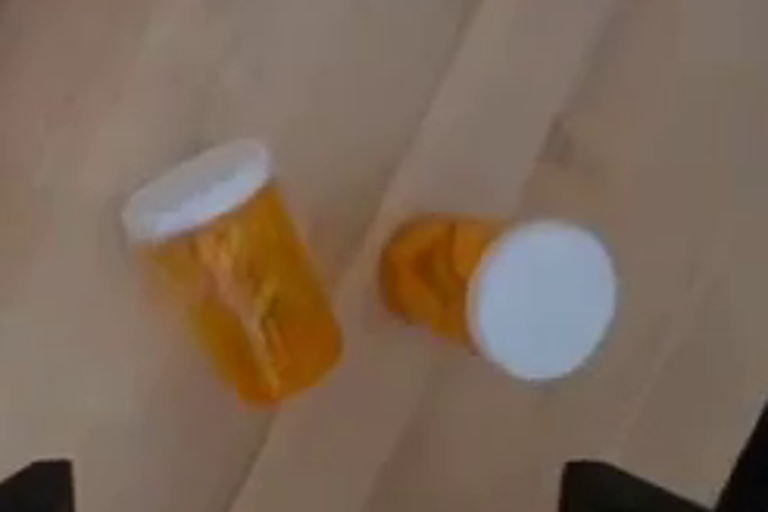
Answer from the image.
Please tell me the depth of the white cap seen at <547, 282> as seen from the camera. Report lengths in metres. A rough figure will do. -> 0.28 metres.
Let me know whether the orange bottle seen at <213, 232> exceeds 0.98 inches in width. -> Yes.
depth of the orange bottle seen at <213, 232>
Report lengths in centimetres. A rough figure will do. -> 27 centimetres.
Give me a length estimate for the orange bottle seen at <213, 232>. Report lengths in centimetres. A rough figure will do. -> 7 centimetres.
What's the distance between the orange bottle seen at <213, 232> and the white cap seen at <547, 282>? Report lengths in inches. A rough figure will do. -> 4 inches.
